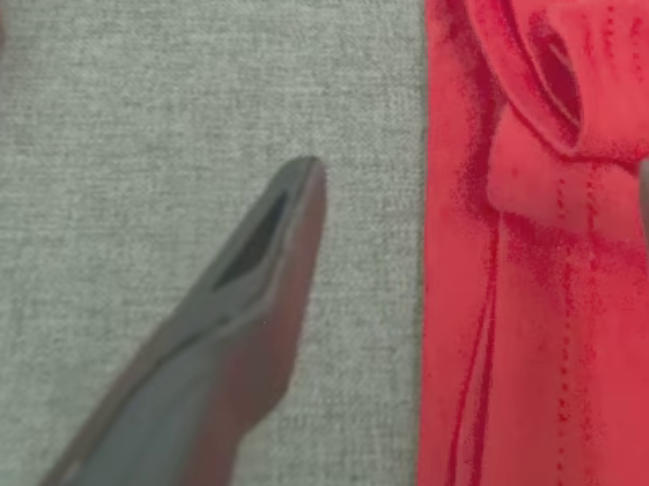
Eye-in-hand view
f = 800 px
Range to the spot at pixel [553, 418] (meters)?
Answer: 0.121 m from the camera.
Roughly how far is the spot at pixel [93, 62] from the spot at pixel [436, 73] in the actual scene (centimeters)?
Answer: That's roughly 6.2 cm.
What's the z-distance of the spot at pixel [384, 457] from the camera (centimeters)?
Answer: 12.6 cm from the camera.
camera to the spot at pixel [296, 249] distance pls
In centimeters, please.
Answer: Maybe 9.3 cm.
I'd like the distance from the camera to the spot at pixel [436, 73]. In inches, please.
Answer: I'd estimate 5.7 in.
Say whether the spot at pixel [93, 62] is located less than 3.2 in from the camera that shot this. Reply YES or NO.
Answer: NO
